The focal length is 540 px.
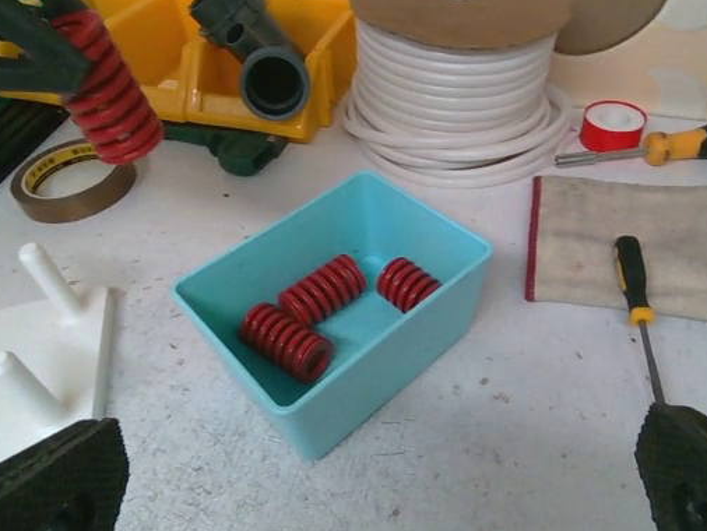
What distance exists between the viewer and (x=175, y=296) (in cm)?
28.6

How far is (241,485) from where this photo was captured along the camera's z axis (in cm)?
28.7

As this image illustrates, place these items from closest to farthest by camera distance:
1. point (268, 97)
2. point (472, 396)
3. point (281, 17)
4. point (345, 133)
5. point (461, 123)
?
point (472, 396)
point (461, 123)
point (268, 97)
point (345, 133)
point (281, 17)

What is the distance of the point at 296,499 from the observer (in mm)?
279

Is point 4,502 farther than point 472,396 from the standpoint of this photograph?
No

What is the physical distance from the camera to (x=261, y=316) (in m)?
0.322

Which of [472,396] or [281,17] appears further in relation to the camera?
[281,17]

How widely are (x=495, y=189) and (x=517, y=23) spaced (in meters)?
0.125

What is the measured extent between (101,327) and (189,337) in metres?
0.057

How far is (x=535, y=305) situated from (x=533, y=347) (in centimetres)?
3.4

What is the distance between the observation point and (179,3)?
1.971 ft

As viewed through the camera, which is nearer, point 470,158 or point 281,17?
point 470,158

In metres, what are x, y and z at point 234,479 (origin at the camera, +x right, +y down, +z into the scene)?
(-0.063, 0.113, 0.289)

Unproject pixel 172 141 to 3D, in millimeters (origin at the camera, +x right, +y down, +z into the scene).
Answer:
(-173, -118, 520)

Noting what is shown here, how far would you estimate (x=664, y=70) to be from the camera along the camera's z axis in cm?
48.7

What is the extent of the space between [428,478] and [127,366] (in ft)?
0.646

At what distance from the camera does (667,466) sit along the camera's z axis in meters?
0.085

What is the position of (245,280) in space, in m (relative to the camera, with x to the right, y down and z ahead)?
(-0.064, 0.009, 0.324)

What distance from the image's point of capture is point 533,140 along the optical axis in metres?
0.428

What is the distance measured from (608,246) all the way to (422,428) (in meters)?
0.177

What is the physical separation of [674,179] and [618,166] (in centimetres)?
4.3

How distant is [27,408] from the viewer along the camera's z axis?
0.956 feet

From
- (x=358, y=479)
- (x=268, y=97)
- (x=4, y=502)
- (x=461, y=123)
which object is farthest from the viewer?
(x=268, y=97)
